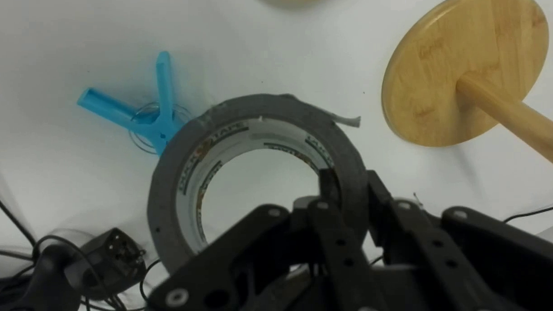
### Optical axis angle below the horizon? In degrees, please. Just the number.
52

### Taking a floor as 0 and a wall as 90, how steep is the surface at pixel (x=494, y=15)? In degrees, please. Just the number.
2

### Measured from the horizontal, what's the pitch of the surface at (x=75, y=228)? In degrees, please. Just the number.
0

